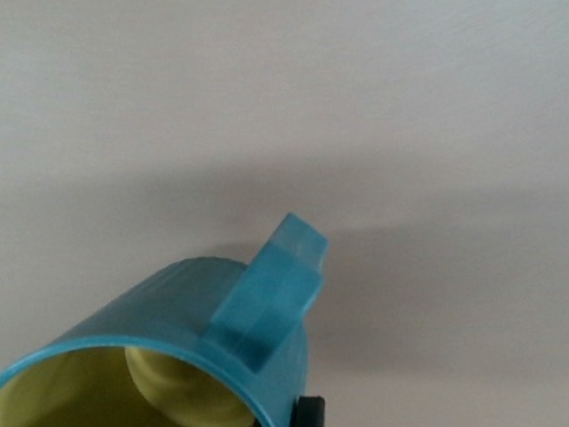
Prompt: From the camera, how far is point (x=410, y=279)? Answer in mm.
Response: 265

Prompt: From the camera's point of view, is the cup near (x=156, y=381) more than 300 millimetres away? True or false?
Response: False.

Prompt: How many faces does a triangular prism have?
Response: A triangular prism has five faces.

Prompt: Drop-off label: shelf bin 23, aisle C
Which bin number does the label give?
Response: The label gives bin number 23.

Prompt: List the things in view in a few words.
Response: Blue cup-shaped object, small black piece, pale grey surface

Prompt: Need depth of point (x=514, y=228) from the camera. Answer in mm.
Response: 250

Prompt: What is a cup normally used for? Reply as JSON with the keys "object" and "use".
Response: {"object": "cup", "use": "holding liquids, usually for drinking"}

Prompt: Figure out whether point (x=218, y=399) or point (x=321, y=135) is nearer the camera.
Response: point (x=218, y=399)

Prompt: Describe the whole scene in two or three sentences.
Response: A blue cup-shaped object with a yellowish inside and a blue tab sticking out of its side is partly cut off at the lower left. A small black piece shows at the bottom edge next to it. The rest of the view is a plain, pale grey surface with soft shadows.

